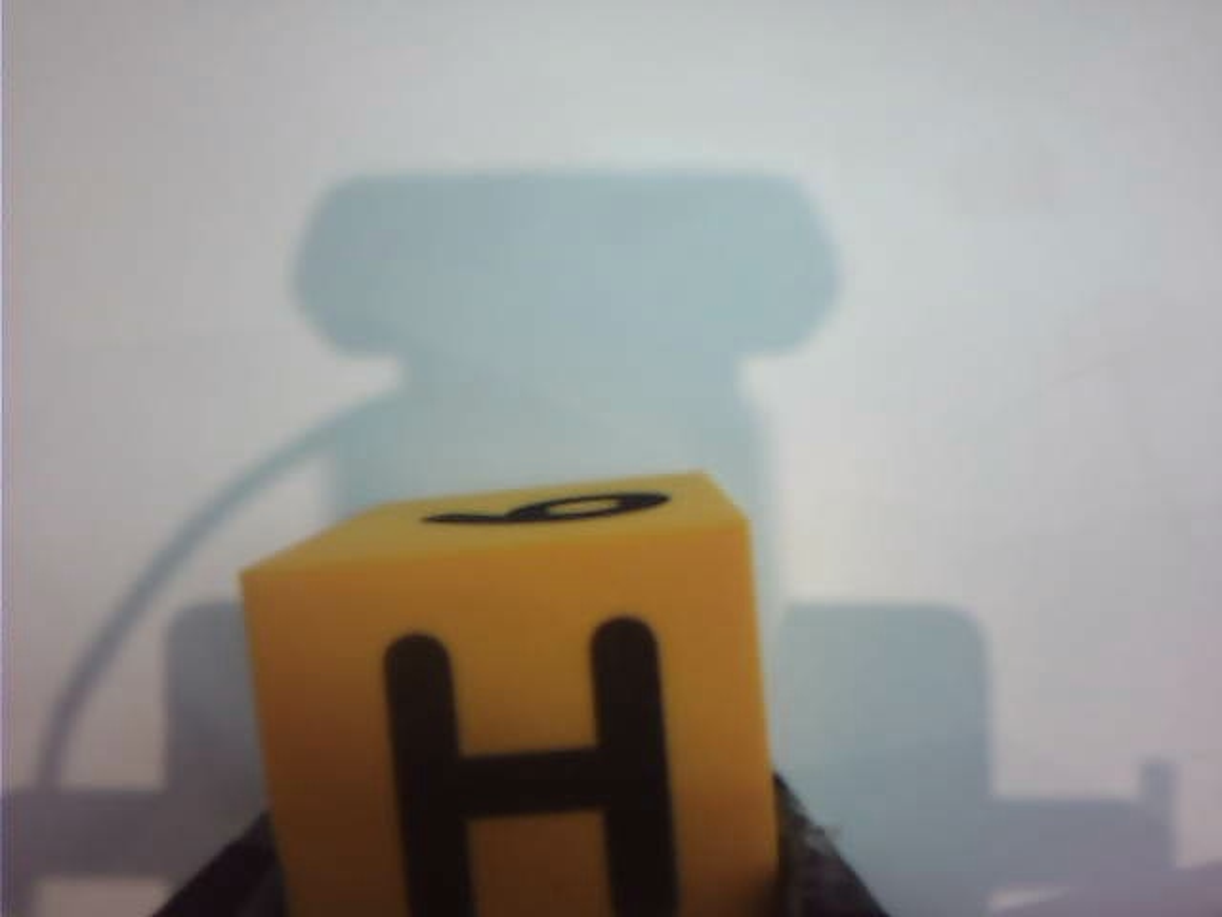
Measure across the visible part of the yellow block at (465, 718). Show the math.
Real size ≈ 4.3 cm
Opposite edges: (263, 738), (761, 690)
Size in pixels = √((761 − 263)² + (738 − 690)²) = 500 px
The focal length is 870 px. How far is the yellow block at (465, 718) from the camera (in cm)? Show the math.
Depth = focal length × real size / size in pixels = 870 × 4.3 / 500 = 7.5 cm
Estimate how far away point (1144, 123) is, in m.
0.131
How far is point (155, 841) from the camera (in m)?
0.134
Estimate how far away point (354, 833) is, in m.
0.076
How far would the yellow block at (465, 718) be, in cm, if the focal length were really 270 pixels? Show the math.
Depth = focal length × real size / size in pixels = 270 × 4.3 / 500 = 2.3 cm
